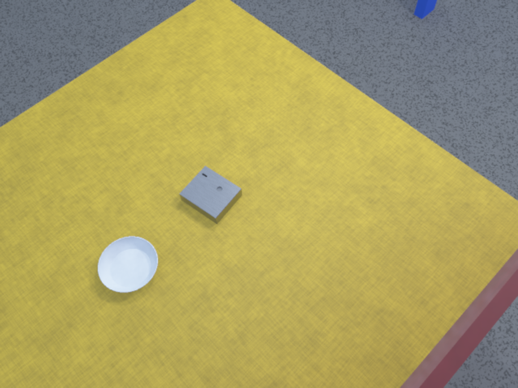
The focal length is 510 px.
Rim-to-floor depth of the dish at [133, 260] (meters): 0.021 metres
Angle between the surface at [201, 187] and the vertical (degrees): 90°
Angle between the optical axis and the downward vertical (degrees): 30°
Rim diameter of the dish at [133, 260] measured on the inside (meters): 0.117 metres
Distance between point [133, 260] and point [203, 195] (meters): 0.197 metres
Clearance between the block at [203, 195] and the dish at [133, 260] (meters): 0.120 metres
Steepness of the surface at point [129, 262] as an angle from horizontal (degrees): 0°
